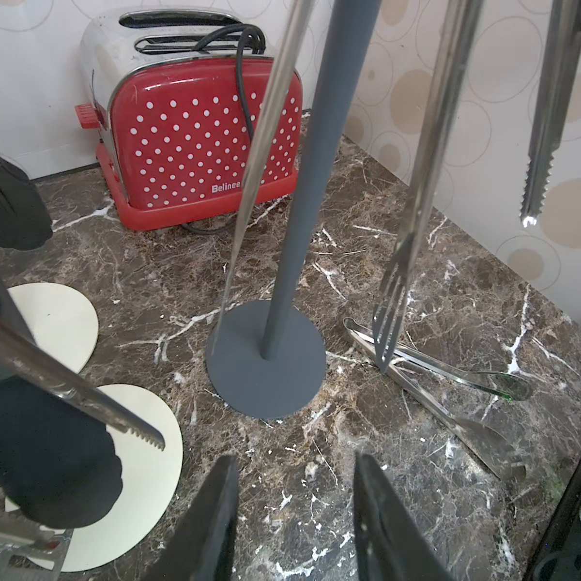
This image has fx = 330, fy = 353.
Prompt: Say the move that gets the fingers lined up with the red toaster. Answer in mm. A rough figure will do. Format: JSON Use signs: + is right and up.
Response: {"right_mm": -139, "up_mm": 90}

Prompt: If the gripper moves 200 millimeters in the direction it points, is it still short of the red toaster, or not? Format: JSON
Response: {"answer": true}

